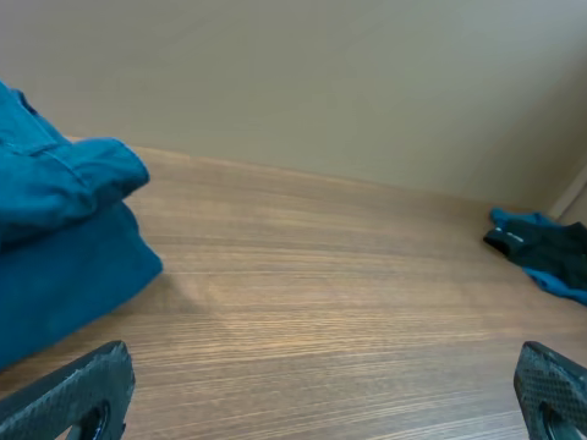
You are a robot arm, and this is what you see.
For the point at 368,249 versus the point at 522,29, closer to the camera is the point at 368,249.
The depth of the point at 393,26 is 22.9 inches.
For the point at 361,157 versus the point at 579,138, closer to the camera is the point at 361,157.
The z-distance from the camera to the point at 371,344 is 14.6 inches.
